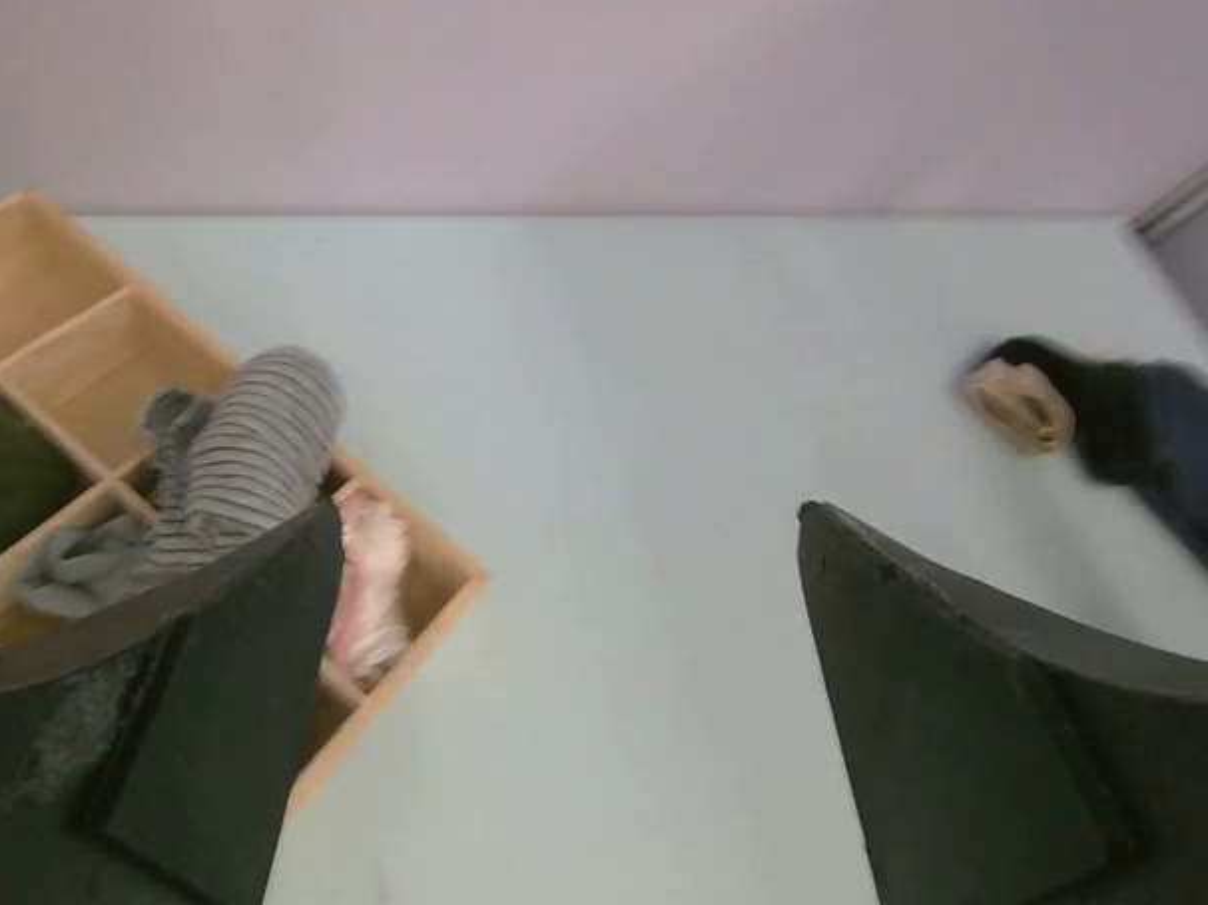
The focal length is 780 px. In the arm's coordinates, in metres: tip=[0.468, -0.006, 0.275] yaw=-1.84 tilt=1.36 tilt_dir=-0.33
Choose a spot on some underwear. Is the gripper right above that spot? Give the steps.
Underwear: at (254, 457)
Where the gripper would land: (430, 712)
Offset right in the image ~ -0.087 m
Offset up in the image ~ 0.083 m
Image right, in the arm's axes = (cos(yaw), sin(yaw)) = (cos(-1.84), sin(-1.84)) = (-0.266, -0.964)
Image up, in the arm's axes = (-sin(yaw), cos(yaw)) = (0.964, -0.266)
Move = offset right * image right + offset up * image up = -0.087 * (-0.266, -0.964) + 0.083 * (0.964, -0.266) = (0.103, 0.062) m
New position = tip + move = (0.468, -0.006) + (0.103, 0.062) = (0.571, 0.056) m
Length of the move = sqrt(0.103**2 + 0.062**2) = 0.120 m
Lined up (within 0.02 m)? 0.120 >= 0.02, so no
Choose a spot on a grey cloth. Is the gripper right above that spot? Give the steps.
Grey cloth: at (82, 569)
Where the gripper would land: (430, 712)
Offset right in the image ~ -0.154 m
Offset up in the image ~ 0.046 m
Image right, in the arm's axes = (cos(yaw), sin(yaw)) = (cos(-1.84), sin(-1.84)) = (-0.266, -0.964)
Image up, in the arm's axes = (-sin(yaw), cos(yaw)) = (0.964, -0.266)
Move = offset right * image right + offset up * image up = -0.154 * (-0.266, -0.964) + 0.046 * (0.964, -0.266) = (0.085, 0.136) m
New position = tip + move = (0.468, -0.006) + (0.085, 0.136) = (0.553, 0.130) m
Length of the move = sqrt(0.085**2 + 0.136**2) = 0.160 m
Lined up (within 0.02 m)? 0.160 >= 0.02, so no
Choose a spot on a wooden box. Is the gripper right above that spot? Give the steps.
Wooden box: at (12, 278)
Where the gripper would land: (430, 712)
Offset right in the image ~ -0.233 m
Offset up in the image ~ 0.201 m
Image right, in the arm's axes = (cos(yaw), sin(yaw)) = (cos(-1.84), sin(-1.84)) = (-0.266, -0.964)
Image up, in the arm's axes = (-sin(yaw), cos(yaw)) = (0.964, -0.266)
Move = offset right * image right + offset up * image up = -0.233 * (-0.266, -0.964) + 0.201 * (0.964, -0.266) = (0.256, 0.171) m
New position = tip + move = (0.468, -0.006) + (0.256, 0.171) = (0.724, 0.165) m
Length of the move = sqrt(0.256**2 + 0.171**2) = 0.308 m
Lined up (within 0.02 m)? 0.308 >= 0.02, so no
